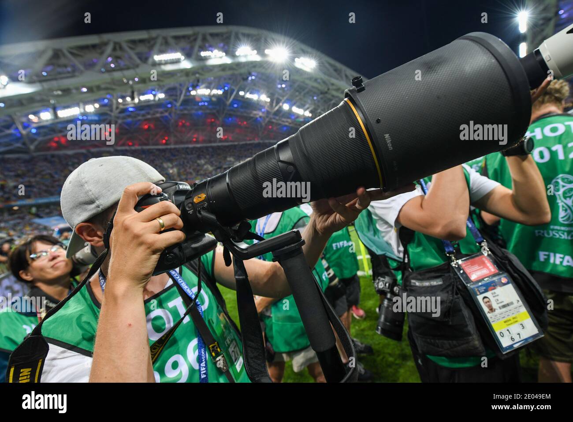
Query: Length of the straight line joining the green photographer bib @ (158,322) and the grey baseball cap @ (99,190)?
Result: Straight line: 27.2 cm.
Query: Looking at this photo, what's the depth of the grey baseball cap?
Result: Roughly 65.9 cm from the viewpoint.
Query: How much is the distance from the badge lanyard @ (495,290) to the blue lanyard @ (200,311)?
Result: ~64.8 cm
Query: how far away is the eyeglasses @ (46,252) from the camera in this shot
Result: 145.0 cm.
Query: How far from the camera would you say the blue lanyard @ (200,311) is?
Result: 71.8 cm, roughly.
Query: Camera-to-badge lanyard @ (495,290) range?
Result: Looks like 80.4 cm.
Query: Along the camera's viewing axis, how much farther is the green photographer bib @ (158,322) than the spot at pixel (347,147)?
Result: 13.0 cm more distance.
